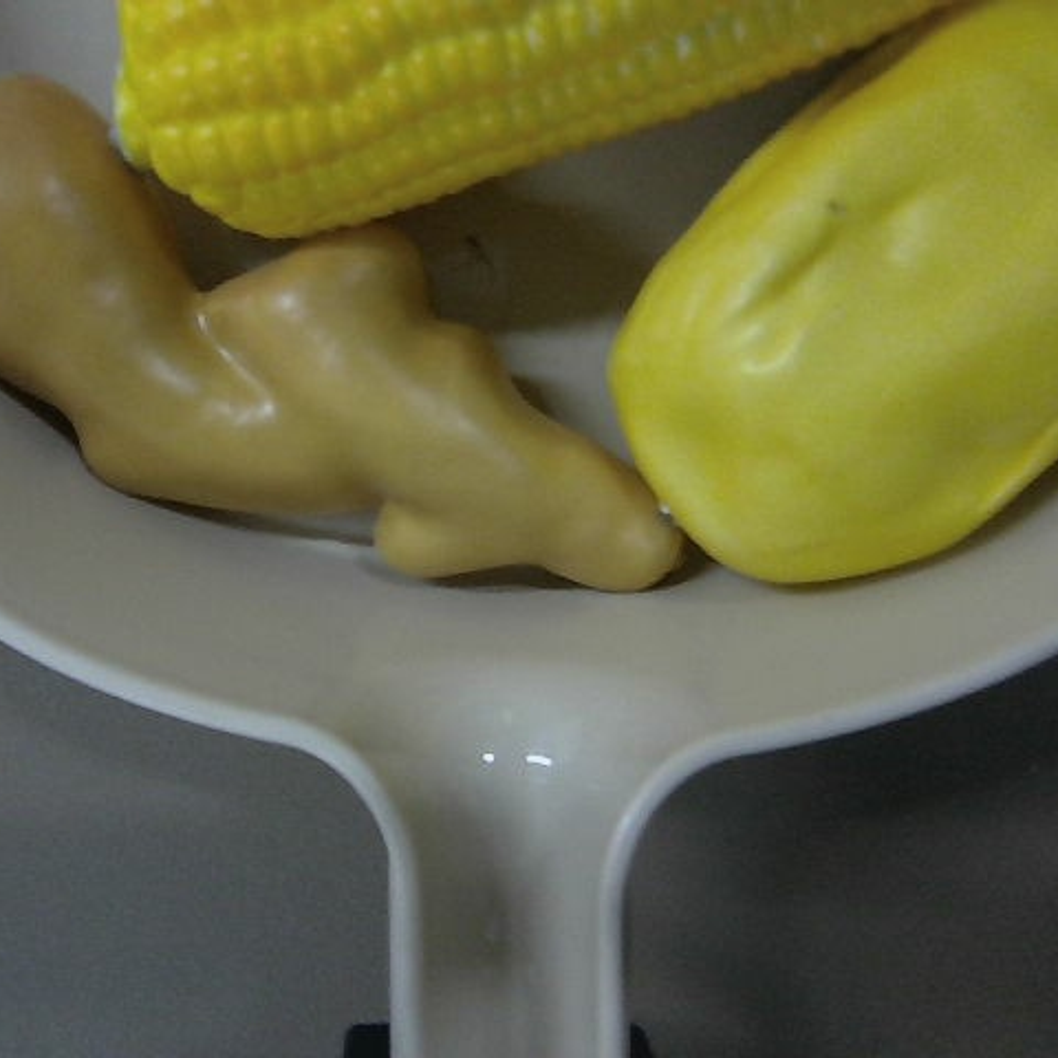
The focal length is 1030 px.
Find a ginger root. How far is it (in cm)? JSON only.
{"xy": [303, 386], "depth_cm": 15.4}
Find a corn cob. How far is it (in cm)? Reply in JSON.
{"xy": [298, 115], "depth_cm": 14.1}
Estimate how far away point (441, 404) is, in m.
0.15
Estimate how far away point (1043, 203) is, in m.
0.13
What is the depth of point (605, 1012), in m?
0.13
